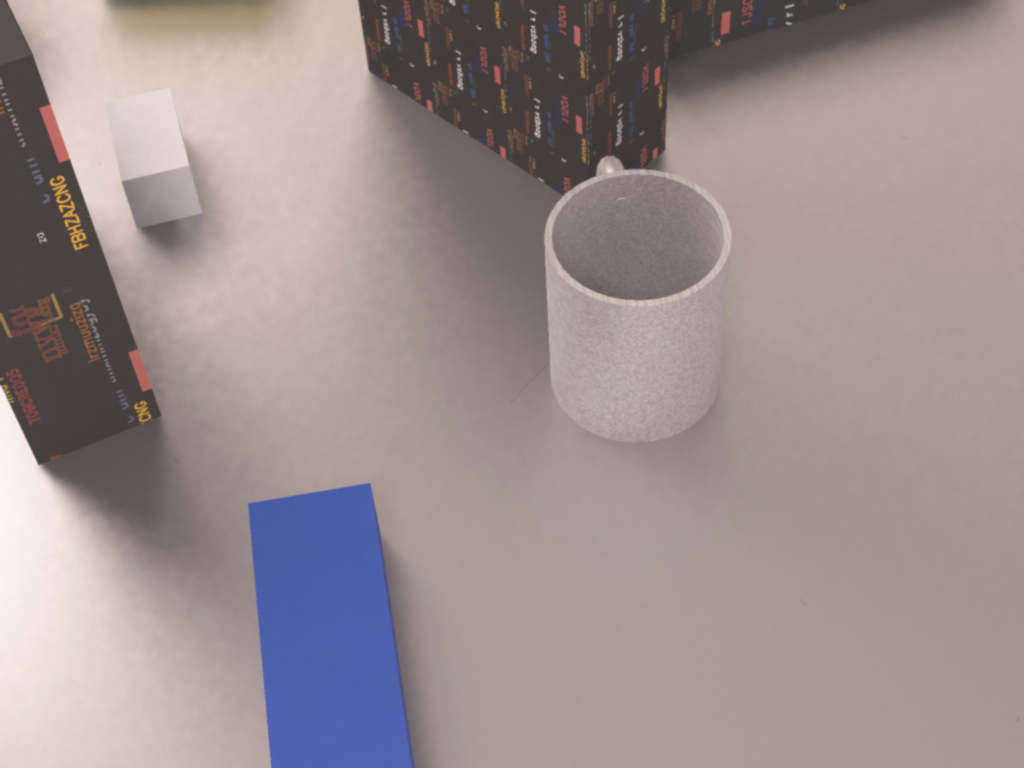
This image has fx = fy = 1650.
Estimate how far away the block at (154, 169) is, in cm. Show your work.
Physical size ≈ 6.7 cm
Edges: (136, 95), (167, 220)
Size in pixels = √((167 − 136)² + (220 − 95)²) = 129 px
Distance from the camera = focal length × physical size ÷ size in pixels = 1650 × 6.7 ÷ 129 = 85.7 cm
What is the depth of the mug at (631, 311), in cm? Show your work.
Physical size ≈ 11.9 cm
Edges: (621, 441), (643, 170)
Size in pixels = √((643 − 621)² + (441 − 170)²) = 272 px
Distance from the camera = focal length × physical size ÷ size in pixels = 1650 × 11.9 ÷ 272 = 72.2 cm
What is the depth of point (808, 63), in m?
0.875
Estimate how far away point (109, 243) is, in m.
0.818
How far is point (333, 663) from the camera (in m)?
0.624
